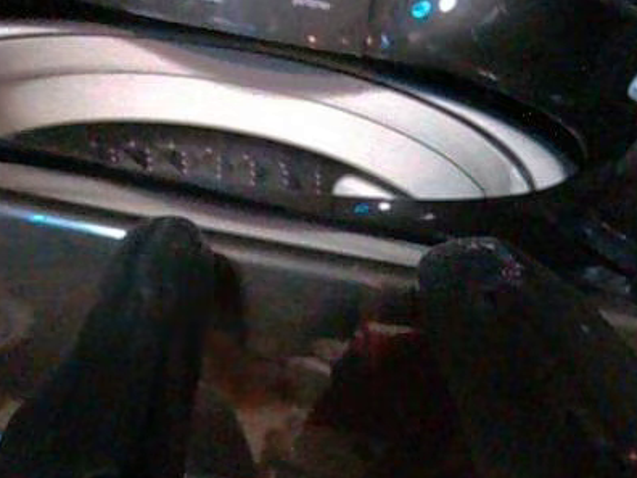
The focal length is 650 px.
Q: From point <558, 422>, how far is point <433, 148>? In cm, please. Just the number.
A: 47.5
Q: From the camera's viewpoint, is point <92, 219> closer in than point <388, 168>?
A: yep
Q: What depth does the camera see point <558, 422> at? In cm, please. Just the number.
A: 6.7
